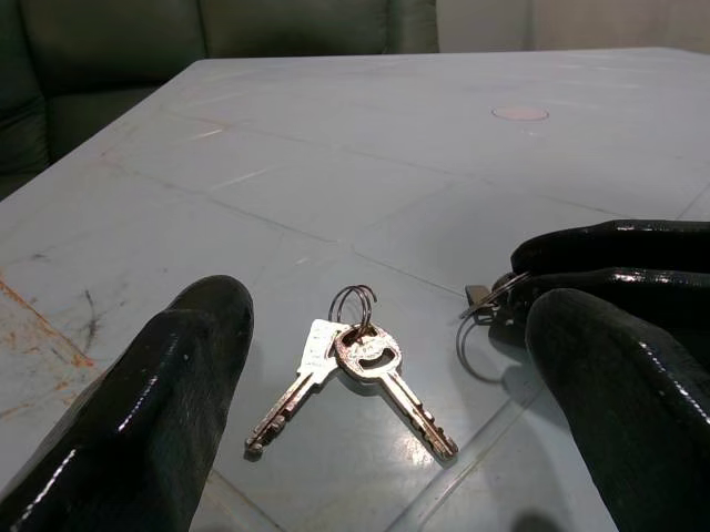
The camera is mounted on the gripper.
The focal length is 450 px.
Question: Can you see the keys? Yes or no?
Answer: Yes

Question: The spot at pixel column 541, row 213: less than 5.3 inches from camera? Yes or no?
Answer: No

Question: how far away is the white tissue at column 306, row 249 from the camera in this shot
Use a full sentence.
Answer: This photo doesn't show any white tissue.

